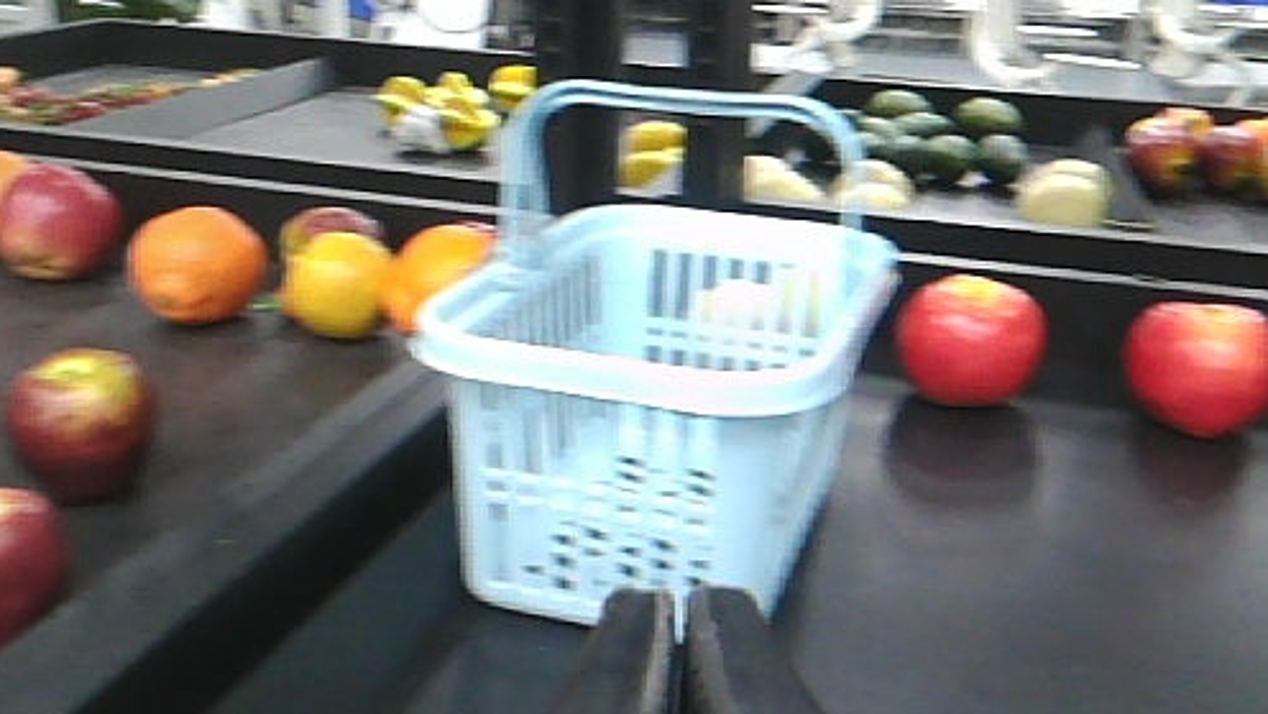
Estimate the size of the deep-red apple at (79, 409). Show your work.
Real span ~ 8.4 cm
Edge pixels: (79, 349), (79, 500)
Span in pixels = 500 - 349 = 151 px
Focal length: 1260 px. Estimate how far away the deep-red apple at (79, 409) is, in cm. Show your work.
Depth = focal length * real span / span in pixels = 1260 * 8.4 / 151 = 70.1 cm
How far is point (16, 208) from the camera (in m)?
1.049
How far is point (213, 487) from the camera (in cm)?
74.9
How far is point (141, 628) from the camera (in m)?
0.496
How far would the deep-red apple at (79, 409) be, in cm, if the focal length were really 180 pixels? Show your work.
Depth = focal length * real span / span in pixels = 180 * 8.4 / 151 = 10.0 cm
